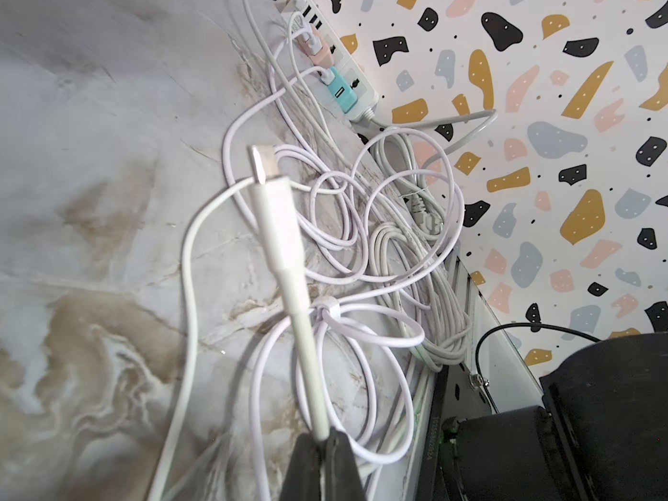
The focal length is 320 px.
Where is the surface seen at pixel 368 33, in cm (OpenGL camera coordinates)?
(4.5, 26.7, -44.1)

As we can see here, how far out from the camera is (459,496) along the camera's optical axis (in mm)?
182

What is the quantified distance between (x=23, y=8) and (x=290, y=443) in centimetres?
20.2

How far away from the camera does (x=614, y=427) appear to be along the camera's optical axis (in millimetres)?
145

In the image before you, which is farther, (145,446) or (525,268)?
(525,268)

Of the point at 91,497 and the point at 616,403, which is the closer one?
the point at 91,497

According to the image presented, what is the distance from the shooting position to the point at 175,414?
0.11 metres

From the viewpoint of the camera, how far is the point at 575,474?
152 millimetres

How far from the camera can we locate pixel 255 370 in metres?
0.14

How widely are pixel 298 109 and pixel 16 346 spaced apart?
261 mm

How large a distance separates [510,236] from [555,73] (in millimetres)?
186

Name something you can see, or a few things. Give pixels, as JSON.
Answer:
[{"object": "charging cable", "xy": [277, 227]}]

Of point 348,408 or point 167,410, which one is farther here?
point 348,408

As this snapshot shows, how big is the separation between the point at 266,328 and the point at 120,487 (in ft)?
0.25

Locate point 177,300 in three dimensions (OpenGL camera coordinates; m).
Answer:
(-0.063, -0.019, -0.127)

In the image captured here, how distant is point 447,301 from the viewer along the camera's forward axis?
0.32m

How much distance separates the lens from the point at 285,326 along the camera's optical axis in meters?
0.15

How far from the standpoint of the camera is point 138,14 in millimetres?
192
